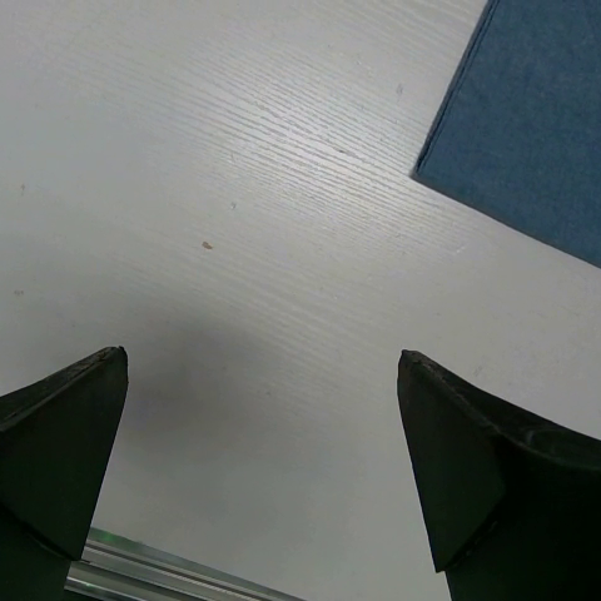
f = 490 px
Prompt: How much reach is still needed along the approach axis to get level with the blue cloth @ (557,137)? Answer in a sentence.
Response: Measured along the approach axis, the fingertips are short of the blue cloth @ (557,137) by 0.198 m.

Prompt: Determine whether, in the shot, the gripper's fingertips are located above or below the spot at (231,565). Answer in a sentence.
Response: In the shot, the gripper's fingertips are above the spot at (231,565).

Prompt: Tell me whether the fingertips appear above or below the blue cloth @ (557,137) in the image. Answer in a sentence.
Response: The fingertips appear below the blue cloth @ (557,137) in the image.

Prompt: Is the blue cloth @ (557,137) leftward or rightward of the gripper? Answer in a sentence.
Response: Measured against the claw, the blue cloth @ (557,137) lies right.

